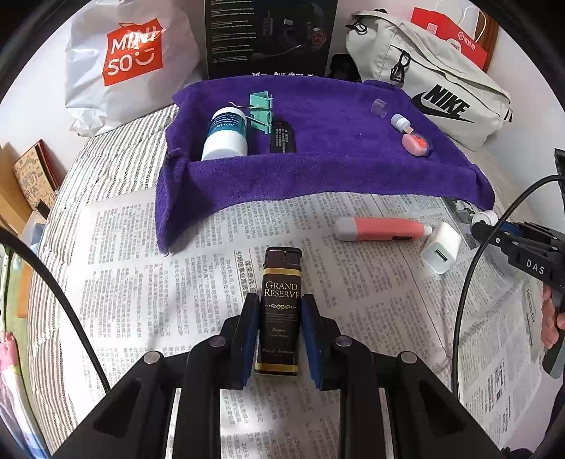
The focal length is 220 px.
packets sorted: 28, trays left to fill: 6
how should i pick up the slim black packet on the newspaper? grip it gently by its long sides
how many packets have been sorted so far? 28 packets
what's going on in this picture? a black gripper is reaching over a newspaper-covered surface towards a slim black packet, with a purple towel holding small items and some bags behind it.
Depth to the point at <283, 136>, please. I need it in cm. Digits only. 18.7
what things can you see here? there's a purple towel, newspaper, a black grand reserve packet, a green binder clip, a white bottle, a pink tube, a white nike bag and a miniso bag.
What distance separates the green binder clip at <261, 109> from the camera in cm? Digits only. 18.7
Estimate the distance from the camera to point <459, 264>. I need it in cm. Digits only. 14.8
